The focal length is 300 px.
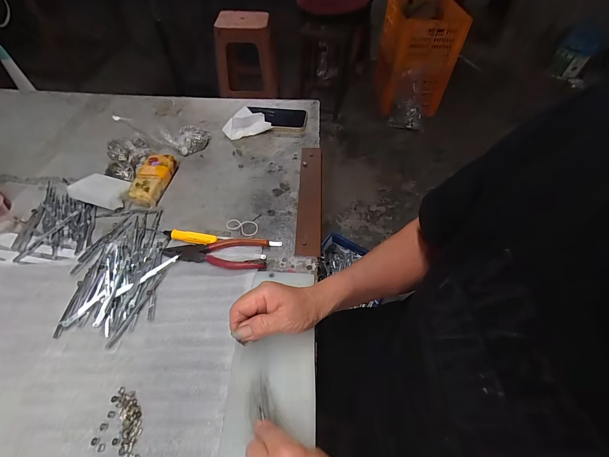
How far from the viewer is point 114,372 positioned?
333 millimetres

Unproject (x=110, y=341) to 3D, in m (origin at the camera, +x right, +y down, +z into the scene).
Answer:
(-0.232, 0.135, 0.353)

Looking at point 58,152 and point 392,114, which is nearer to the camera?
point 58,152

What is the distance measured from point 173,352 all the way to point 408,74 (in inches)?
58.49

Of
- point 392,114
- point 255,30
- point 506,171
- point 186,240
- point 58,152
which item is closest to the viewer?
point 506,171

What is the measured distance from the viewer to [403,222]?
1270 millimetres

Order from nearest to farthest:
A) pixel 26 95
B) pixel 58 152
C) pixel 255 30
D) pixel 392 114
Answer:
pixel 58 152, pixel 26 95, pixel 255 30, pixel 392 114

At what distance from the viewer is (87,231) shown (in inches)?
17.79

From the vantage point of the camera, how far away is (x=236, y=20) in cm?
139.8

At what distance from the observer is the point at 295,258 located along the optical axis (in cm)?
43.2

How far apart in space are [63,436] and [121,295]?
0.148m

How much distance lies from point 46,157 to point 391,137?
1.413m

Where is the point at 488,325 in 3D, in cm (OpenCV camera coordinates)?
(13.1, 6.9, 21.3)

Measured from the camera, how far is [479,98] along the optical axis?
1612 mm

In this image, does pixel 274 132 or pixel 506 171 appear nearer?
pixel 506 171

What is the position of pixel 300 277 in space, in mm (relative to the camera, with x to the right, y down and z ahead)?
(-6, 68, 412)

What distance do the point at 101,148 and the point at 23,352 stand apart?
1.324 feet

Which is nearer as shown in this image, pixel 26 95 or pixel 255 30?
pixel 26 95

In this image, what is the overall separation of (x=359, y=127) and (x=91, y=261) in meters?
1.595

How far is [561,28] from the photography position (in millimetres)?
1430

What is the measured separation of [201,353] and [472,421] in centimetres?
27.6

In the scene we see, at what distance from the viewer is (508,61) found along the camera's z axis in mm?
1522

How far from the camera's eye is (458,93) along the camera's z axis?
1.560 meters
